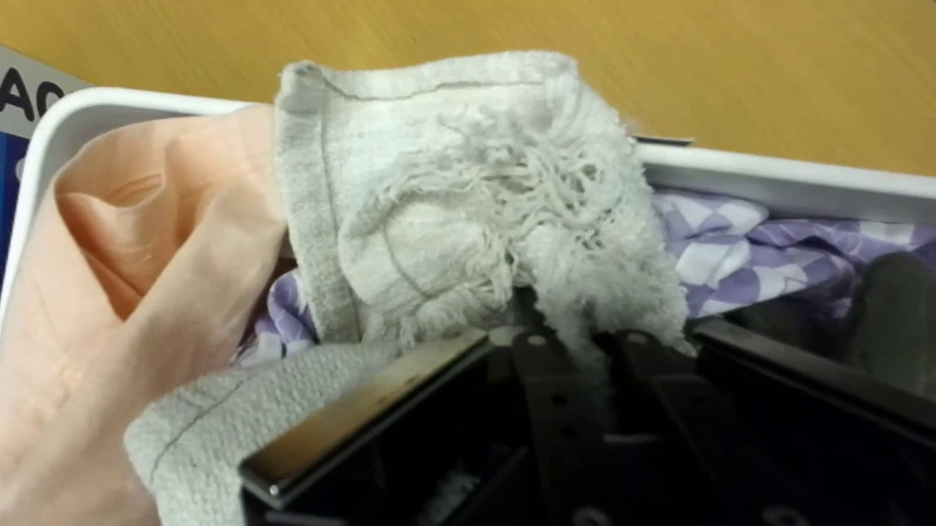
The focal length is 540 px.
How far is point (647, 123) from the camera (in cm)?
31.8
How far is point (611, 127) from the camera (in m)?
0.154
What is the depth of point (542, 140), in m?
0.155
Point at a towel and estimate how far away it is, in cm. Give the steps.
Position in the image: (439, 145)
Edge pixels: (289, 226), (653, 208)
Apparent span = √((653 − 289)² + (226 − 208)²) = 364 px
Physical span ≈ 10.6 cm
Distance = focal length × physical span ÷ apparent span = 540 × 10.6 ÷ 364 = 15.7 cm
